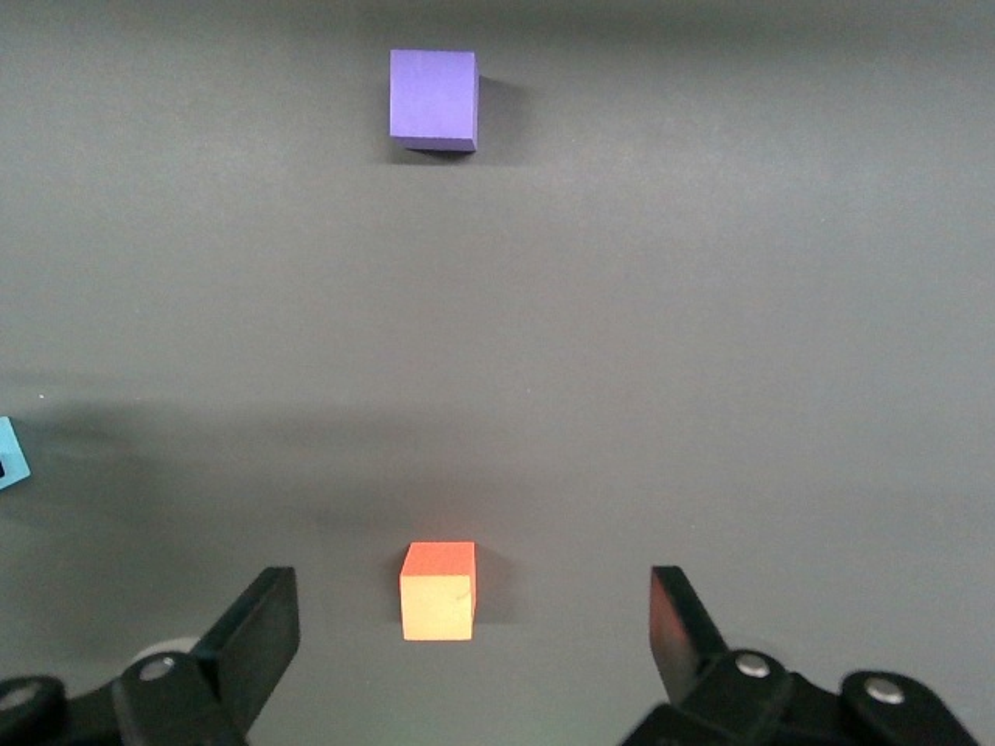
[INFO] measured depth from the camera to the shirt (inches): Not in this picture
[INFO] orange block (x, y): x=437, y=591
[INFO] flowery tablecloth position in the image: Not in this picture
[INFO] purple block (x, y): x=434, y=98
